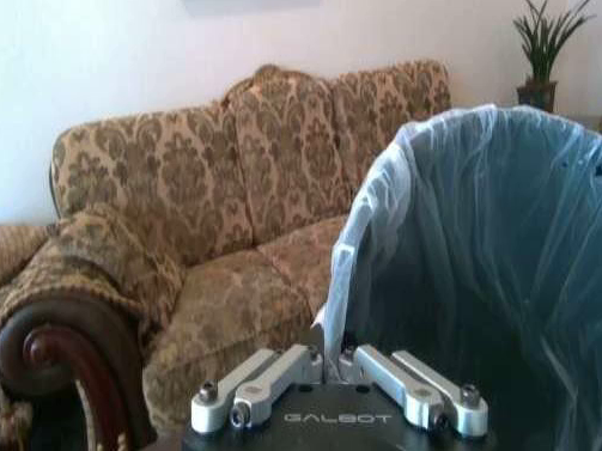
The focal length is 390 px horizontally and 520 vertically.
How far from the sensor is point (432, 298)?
0.278m

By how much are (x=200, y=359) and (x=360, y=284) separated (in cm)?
102.4

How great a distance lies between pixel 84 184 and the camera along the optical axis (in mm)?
1550

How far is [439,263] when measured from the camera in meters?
0.272

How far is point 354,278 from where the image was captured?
22.8cm

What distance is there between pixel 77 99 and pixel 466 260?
1950 mm

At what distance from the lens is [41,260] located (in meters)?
1.203

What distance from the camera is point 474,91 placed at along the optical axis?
2.770m

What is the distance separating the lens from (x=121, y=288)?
121.6cm

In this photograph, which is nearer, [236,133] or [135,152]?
[135,152]

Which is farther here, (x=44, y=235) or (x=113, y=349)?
(x=44, y=235)

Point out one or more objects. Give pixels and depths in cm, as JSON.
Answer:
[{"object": "bin", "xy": [515, 280], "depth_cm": 27.7}]

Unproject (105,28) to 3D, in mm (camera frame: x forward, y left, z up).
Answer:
(1789, 911, 692)

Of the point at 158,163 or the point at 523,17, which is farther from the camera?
the point at 523,17

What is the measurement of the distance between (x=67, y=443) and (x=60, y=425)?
0.057 meters

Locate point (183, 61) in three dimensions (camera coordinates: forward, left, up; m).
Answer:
(1.949, 0.596, 0.625)

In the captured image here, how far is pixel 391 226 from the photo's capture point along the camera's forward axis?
0.245m

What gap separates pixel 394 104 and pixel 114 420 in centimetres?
169.6
